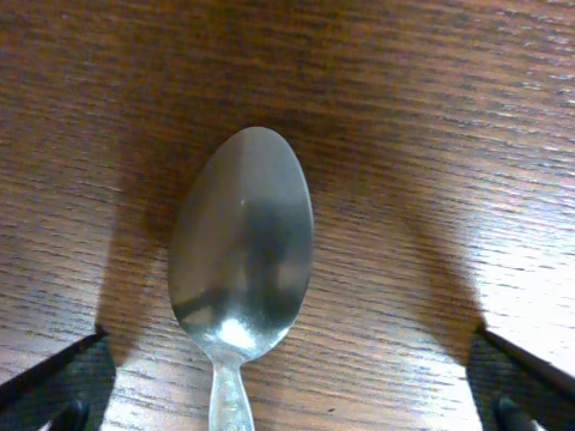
Taking depth into account, the spot at pixel (324, 310) and the metal spoon near (242, 250) are 3.0 cm apart.
A straight line from the spot at pixel (364, 271) to the spot at pixel (447, 237) would be 1.9 cm long.
The camera sees the metal spoon near (242, 250) at a depth of 7.3 cm.
